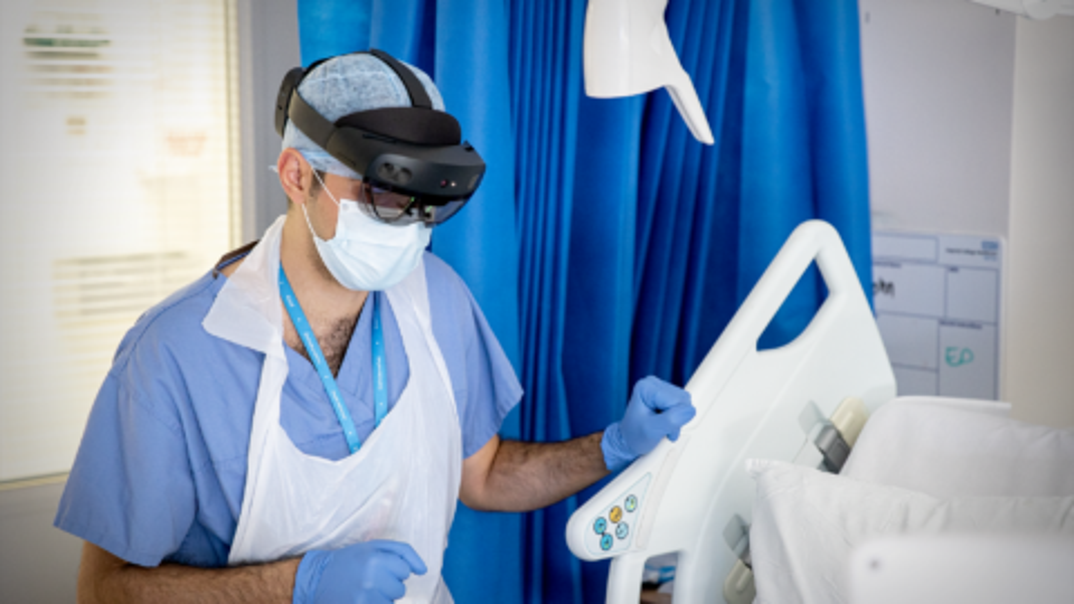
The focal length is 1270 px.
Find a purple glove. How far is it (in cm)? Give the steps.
Pixel: (645, 421)
Opposite edges: (605, 461), (683, 390)
Size in pixels = sqrt((683 - 605)^2 + (461 - 390)^2) = 105 px
Physical size: about 11.5 cm
Distance = focal length * physical size / size in pixels = 1270 * 11.5 / 105 = 139.1 cm
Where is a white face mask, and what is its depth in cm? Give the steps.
Pixel: (370, 247)
Opposite edges: (309, 231), (419, 260)
Size in pixels = sqrt((419 - 309)^2 + (260 - 231)^2) = 114 px
Physical size: about 12.0 cm
Distance = focal length * physical size / size in pixels = 1270 * 12.0 / 114 = 133.7 cm
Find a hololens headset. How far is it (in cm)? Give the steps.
Pixel: (392, 151)
Opposite edges: (280, 86), (473, 193)
Size in pixels = sqrt((473 - 280)^2 + (193 - 86)^2) = 221 px
Physical size: about 22.3 cm
Distance = focal length * physical size / size in pixels = 1270 * 22.3 / 221 = 128.1 cm
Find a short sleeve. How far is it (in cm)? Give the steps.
Pixel: (130, 470)
Opposite edges: (126, 560), (137, 363)
Size in pixels = sqrt((137 - 126)^2 + (560 - 363)^2) = 197 px
Physical size: about 19.6 cm
Distance = focal length * physical size / size in pixels = 1270 * 19.6 / 197 = 126.4 cm
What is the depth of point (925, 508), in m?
1.24
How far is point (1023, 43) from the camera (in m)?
1.72
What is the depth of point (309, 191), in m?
1.35
